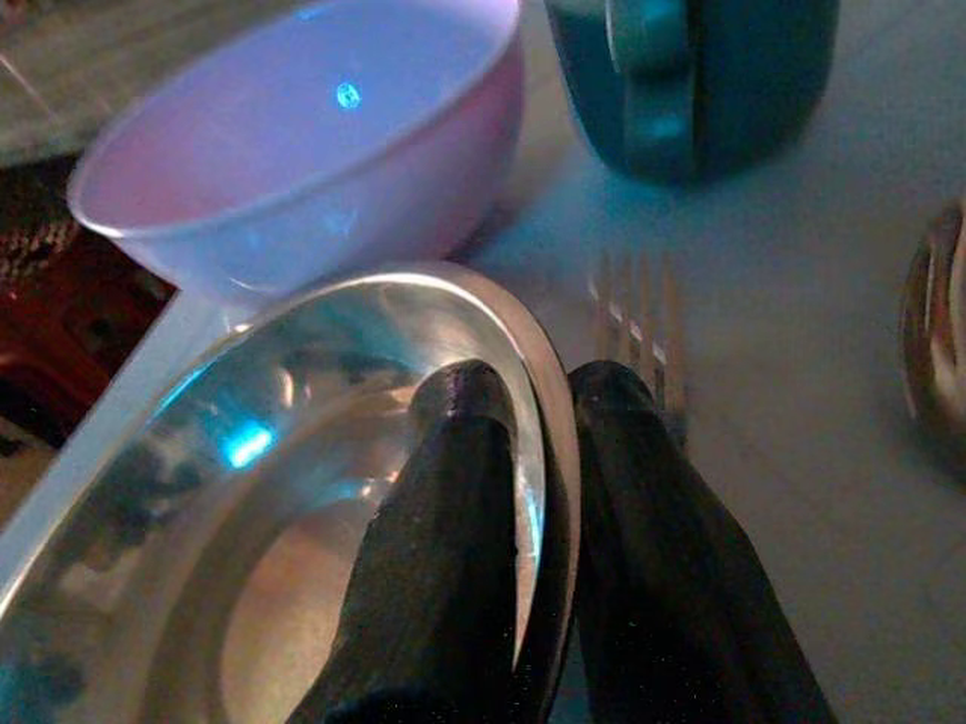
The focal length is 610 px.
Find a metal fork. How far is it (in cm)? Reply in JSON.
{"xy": [645, 343], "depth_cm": 14.1}
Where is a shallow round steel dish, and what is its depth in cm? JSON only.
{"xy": [178, 599], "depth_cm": 14.5}
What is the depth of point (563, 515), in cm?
7.1
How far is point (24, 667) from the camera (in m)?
0.131
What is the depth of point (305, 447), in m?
0.157
